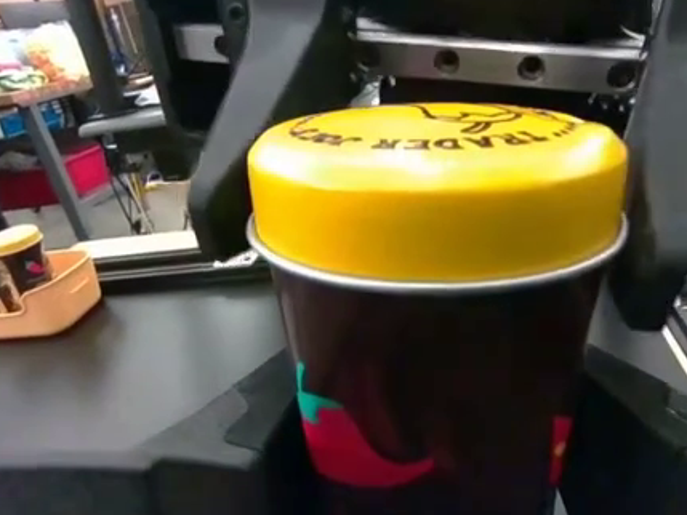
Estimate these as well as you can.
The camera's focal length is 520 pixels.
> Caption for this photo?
Yellow-topped container between robot gripper jaws
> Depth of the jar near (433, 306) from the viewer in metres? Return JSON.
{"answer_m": 0.055}
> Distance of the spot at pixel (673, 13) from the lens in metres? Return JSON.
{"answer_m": 0.086}
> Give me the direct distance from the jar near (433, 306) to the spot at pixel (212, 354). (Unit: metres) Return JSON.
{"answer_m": 0.457}
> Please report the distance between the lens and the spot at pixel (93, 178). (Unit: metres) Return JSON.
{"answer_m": 3.111}
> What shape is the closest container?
It is round and tapers slightly toward the bottom.
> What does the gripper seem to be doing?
Holding or grasping a container
